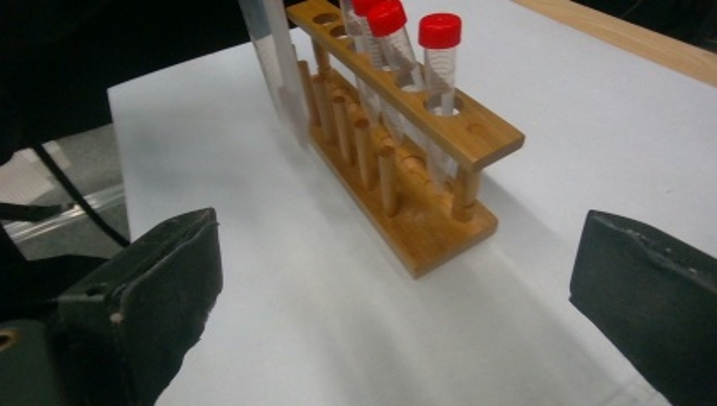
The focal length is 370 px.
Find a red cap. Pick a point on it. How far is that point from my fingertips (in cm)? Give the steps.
Where the fingertips would meet: at (387, 224), depth ~ 11.2 cm
Red cap: at (438, 26), depth ~ 17.5 cm
Forward = object depth - fingertip depth = 17.5 - 11.2 = 6.3 cm
Right of the fingertips ~ 3.0 cm
Down from the fingertips ~ -9.1 cm
Distance = sqrt(forward**2 + right**2 + down**2) = sqrt(6.3**2 + 3.0**2 + (-9.1)**2) = 11.5 cm
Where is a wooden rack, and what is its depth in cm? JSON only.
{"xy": [432, 222], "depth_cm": 24.4}
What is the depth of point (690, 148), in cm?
28.5
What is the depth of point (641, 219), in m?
0.249
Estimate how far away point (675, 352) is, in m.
0.064
